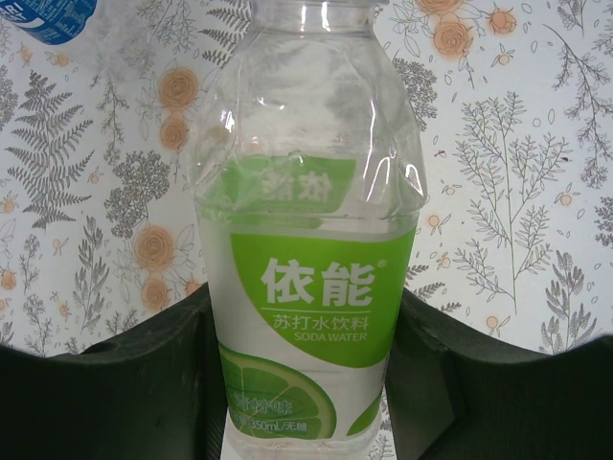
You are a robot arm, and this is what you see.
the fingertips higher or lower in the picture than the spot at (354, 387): Higher.
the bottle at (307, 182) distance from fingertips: 7.1 centimetres.
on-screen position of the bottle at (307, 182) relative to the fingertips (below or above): Above.
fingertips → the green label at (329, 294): 6.0 centimetres.
